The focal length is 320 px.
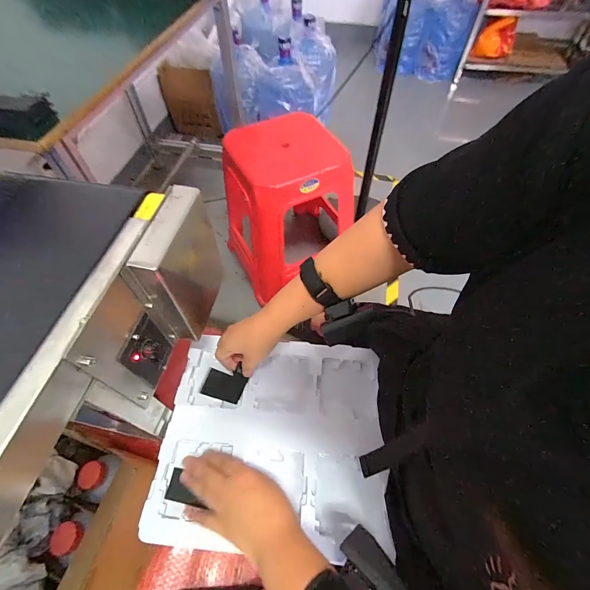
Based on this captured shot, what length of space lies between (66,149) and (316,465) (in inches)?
26.40

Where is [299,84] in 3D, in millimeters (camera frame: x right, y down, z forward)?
(20, -900, 1368)

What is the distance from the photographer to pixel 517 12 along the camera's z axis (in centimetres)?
182.2

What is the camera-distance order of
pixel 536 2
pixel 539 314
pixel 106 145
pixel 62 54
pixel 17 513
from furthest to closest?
pixel 536 2
pixel 106 145
pixel 62 54
pixel 17 513
pixel 539 314

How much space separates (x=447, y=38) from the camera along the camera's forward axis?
1943mm

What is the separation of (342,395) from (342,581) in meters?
0.237

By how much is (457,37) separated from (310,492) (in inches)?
101.25

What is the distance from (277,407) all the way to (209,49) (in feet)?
5.571

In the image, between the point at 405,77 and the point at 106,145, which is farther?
the point at 405,77

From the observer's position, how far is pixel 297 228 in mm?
1392

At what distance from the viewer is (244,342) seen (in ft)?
1.434

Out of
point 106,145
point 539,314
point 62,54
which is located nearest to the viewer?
point 539,314

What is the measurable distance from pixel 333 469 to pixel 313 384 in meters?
0.119

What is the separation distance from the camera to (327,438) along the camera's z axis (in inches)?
18.00

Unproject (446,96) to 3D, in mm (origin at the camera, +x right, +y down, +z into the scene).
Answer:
(1057, -1380, 2230)

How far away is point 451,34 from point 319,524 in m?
2.575

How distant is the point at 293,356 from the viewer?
0.525 metres

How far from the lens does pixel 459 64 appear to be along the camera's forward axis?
6.843 ft

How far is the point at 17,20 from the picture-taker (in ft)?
3.044

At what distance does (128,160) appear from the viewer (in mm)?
1507

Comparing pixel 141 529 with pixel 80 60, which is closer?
pixel 141 529

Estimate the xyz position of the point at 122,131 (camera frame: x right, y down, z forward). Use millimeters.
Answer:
(-762, -720, 1414)

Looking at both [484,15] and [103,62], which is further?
[484,15]
